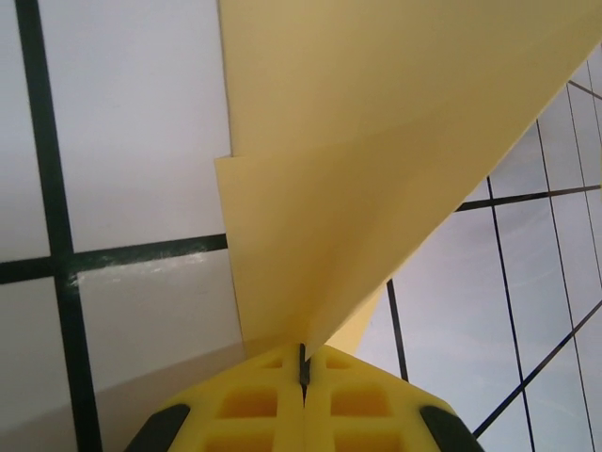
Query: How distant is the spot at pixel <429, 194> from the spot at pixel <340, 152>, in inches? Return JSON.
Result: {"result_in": 1.2}
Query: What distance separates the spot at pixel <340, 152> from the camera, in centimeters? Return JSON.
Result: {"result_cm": 11.1}
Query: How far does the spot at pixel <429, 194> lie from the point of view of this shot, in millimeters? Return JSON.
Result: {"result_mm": 113}
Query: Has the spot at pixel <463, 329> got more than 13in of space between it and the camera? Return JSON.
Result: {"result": false}
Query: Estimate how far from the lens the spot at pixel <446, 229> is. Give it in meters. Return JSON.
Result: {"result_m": 0.167}
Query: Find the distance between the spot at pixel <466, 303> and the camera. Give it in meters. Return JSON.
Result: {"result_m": 0.170}
